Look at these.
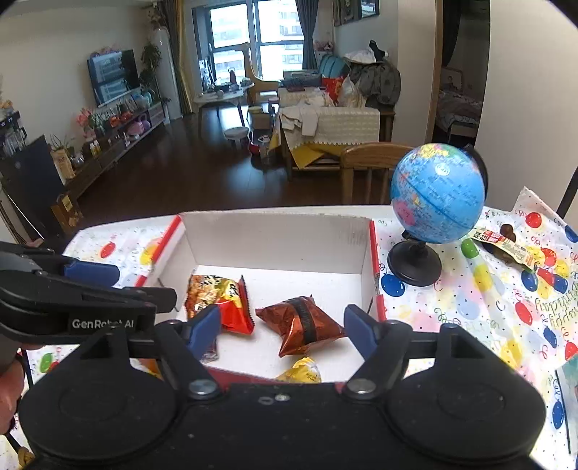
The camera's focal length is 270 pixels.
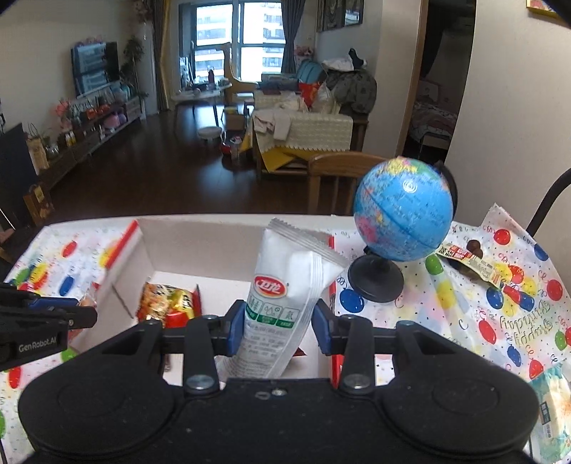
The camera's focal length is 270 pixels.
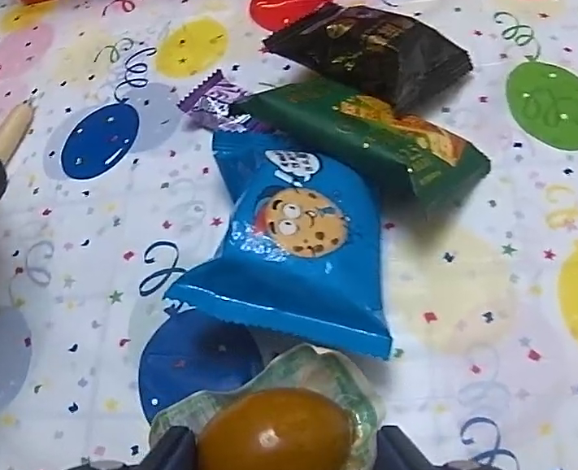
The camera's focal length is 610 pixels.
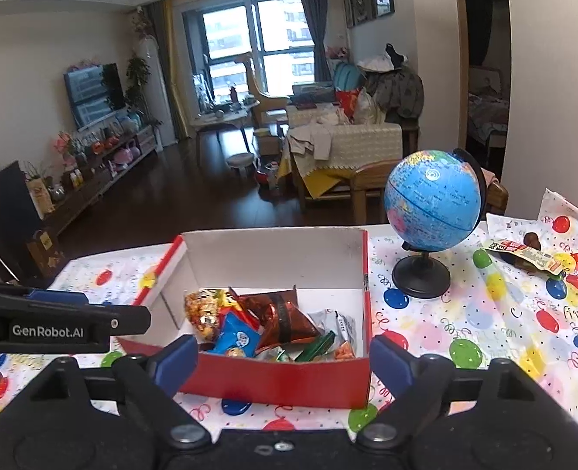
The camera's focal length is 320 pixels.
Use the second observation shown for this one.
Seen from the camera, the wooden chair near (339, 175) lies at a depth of 77.3 cm.
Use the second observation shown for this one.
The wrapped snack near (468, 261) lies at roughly 41.0 cm from the camera.
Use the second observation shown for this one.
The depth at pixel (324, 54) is 282.4 cm.
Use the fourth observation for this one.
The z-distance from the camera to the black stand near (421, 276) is 47.5 cm.
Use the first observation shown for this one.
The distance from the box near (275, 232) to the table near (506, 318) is 37.8 cm.
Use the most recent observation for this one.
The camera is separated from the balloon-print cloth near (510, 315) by 37.2 cm.
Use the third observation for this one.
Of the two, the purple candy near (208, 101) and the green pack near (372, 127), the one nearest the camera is the green pack.
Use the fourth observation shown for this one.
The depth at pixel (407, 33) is 173.0 cm.
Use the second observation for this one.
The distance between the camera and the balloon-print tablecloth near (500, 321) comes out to 33.4 cm.
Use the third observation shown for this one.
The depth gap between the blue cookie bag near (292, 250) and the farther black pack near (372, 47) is 4.7 cm.
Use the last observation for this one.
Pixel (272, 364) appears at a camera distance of 27.3 cm.
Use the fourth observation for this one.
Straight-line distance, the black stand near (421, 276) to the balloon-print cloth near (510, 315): 15.5 cm.
